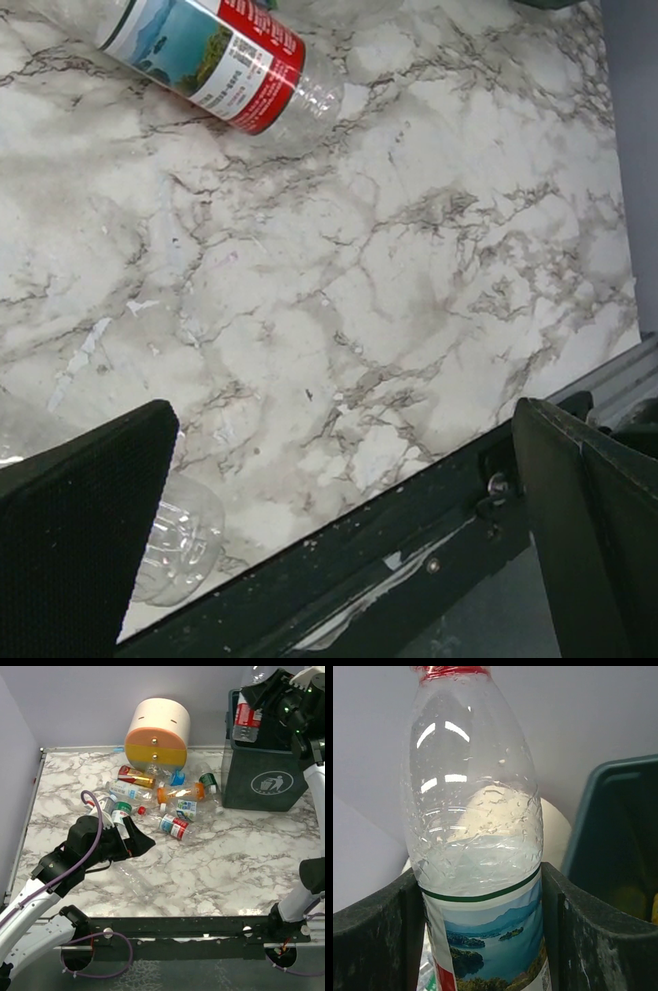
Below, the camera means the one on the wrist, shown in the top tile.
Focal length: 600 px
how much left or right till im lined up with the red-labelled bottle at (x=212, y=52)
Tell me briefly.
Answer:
Roughly 0.071 m left for the red-labelled bottle at (x=212, y=52).
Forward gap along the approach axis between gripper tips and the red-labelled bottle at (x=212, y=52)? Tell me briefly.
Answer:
Roughly 0.223 m.
